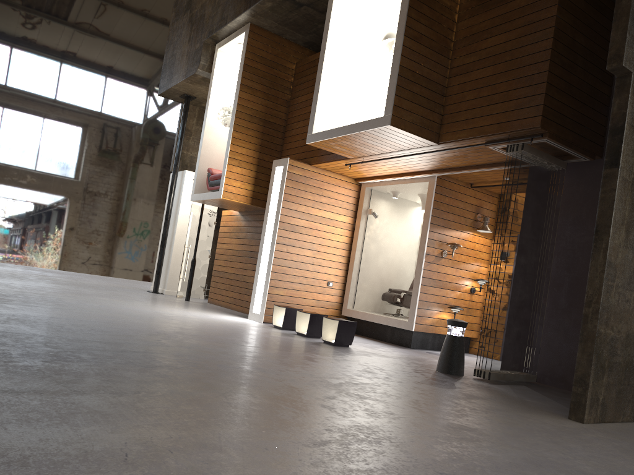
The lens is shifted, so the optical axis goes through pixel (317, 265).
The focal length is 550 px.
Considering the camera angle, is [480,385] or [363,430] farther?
[480,385]

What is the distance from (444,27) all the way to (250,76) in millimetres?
4493

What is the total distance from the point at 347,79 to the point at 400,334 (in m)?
4.49

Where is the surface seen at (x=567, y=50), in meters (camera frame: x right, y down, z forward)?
(3.01, -2.58, 6.60)

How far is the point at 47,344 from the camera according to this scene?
15.4 feet

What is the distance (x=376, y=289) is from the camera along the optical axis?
1125 cm

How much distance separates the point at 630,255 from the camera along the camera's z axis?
5164 mm

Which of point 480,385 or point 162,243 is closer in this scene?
point 480,385

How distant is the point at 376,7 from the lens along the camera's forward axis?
928 centimetres

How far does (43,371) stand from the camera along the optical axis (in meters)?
3.68

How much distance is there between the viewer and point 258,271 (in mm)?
10401

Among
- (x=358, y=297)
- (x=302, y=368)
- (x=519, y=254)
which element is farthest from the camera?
(x=358, y=297)

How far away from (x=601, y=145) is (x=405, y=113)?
2579 millimetres

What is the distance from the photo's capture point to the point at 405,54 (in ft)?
23.9

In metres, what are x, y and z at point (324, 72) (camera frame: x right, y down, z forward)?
(0.12, -3.08, 8.77)

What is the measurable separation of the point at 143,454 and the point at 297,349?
4.62 meters

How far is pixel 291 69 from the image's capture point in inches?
448

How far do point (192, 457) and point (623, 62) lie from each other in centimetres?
488

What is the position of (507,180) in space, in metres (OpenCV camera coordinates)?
(2.41, -1.06, 6.95)

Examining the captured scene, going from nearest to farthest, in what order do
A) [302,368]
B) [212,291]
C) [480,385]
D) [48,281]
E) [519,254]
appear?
[302,368] → [480,385] → [519,254] → [48,281] → [212,291]

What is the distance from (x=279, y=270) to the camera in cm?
1014

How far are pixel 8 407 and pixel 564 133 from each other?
6440 millimetres
